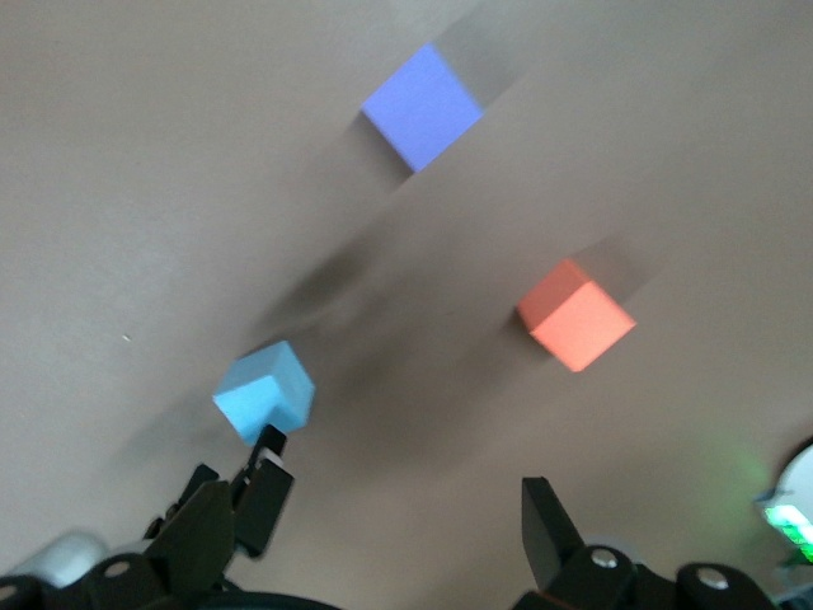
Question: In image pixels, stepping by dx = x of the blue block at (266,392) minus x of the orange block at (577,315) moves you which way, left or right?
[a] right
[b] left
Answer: [b] left

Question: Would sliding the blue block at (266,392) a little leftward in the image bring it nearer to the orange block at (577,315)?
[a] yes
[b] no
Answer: [b] no

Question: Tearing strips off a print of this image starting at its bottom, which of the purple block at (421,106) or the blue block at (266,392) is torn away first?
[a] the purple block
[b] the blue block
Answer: [b] the blue block

